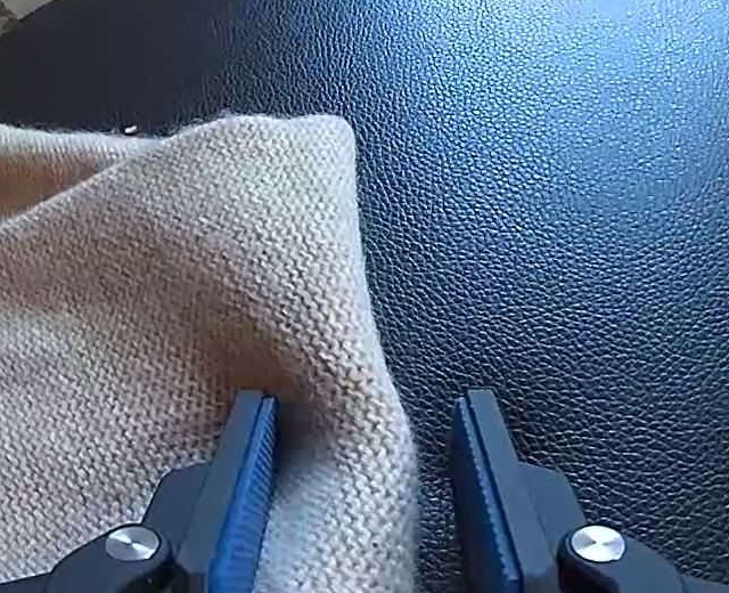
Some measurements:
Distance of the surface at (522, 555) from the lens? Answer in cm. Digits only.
8.1
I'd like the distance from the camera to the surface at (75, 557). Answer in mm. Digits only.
78
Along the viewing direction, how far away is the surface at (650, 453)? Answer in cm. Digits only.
12.7
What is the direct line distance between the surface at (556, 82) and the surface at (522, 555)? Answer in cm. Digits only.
15.1
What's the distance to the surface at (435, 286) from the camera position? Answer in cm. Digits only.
16.1
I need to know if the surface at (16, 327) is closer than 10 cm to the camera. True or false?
False
